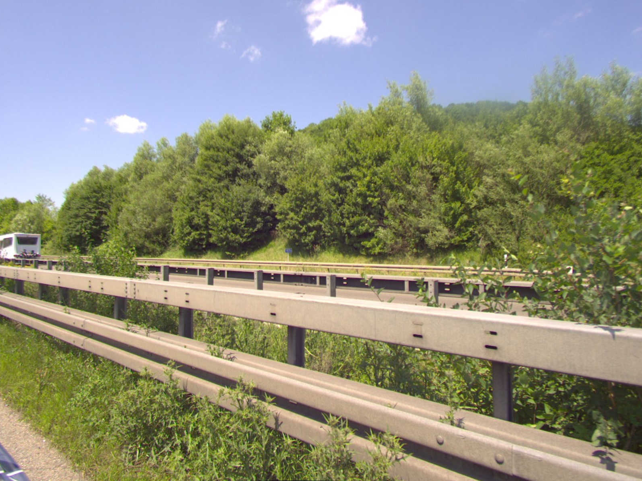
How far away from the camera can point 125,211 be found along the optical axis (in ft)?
149

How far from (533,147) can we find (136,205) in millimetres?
39431

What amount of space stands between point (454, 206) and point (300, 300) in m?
14.5

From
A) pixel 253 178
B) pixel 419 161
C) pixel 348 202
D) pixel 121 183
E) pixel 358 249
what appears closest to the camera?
pixel 419 161

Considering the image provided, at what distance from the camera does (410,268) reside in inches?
802

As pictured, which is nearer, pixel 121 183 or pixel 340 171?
pixel 340 171

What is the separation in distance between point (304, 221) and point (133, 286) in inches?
975

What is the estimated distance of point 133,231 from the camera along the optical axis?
4323cm

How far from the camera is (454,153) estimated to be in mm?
23618

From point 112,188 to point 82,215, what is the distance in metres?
5.59

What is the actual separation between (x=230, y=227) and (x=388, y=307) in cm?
2650

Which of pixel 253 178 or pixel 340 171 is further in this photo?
pixel 253 178

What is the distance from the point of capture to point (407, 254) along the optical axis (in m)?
26.1

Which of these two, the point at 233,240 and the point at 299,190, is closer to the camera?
the point at 299,190

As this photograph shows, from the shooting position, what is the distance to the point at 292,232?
3097 centimetres

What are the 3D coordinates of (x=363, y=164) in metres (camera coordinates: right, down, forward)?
(2.89, -5.02, 27.37)

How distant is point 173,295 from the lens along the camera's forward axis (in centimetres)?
760

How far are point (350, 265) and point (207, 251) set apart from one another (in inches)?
871

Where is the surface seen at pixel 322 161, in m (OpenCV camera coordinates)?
(0.12, -6.61, 34.50)

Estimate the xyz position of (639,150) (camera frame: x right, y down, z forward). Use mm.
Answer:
(16376, -4497, 21500)

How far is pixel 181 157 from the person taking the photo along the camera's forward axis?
47.5 meters

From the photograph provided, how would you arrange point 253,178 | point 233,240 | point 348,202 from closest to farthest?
point 348,202, point 233,240, point 253,178

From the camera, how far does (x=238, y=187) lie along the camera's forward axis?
37.6 metres
